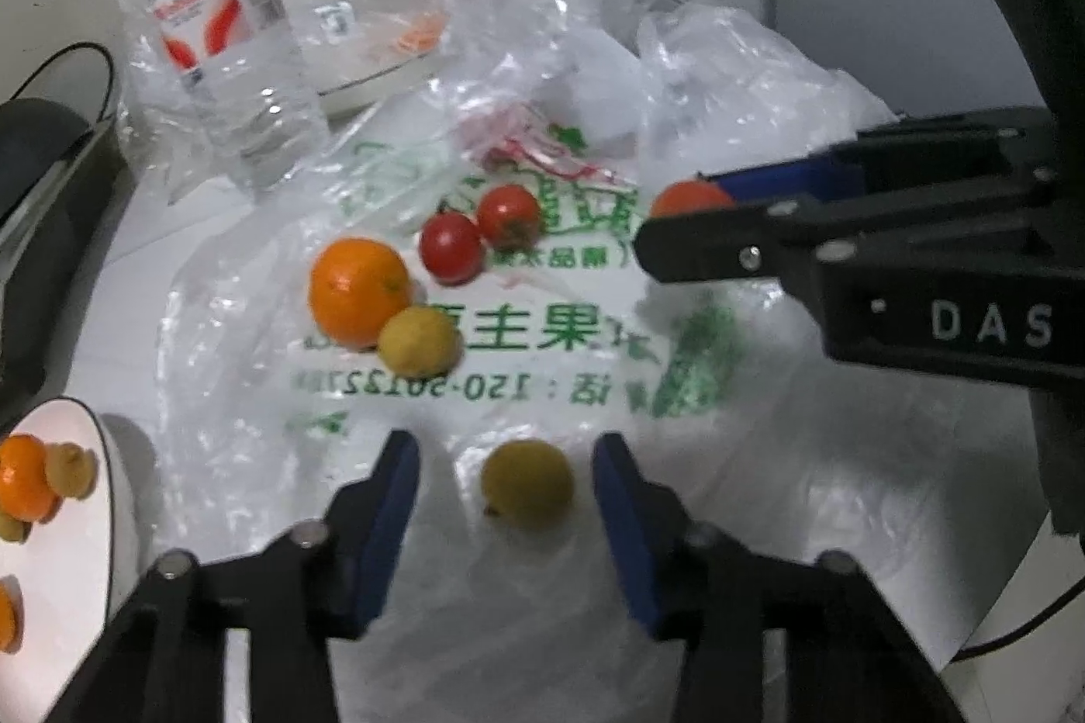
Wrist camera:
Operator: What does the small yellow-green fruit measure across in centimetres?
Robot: 2.6 cm
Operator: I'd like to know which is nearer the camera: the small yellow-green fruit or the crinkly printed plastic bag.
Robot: the small yellow-green fruit
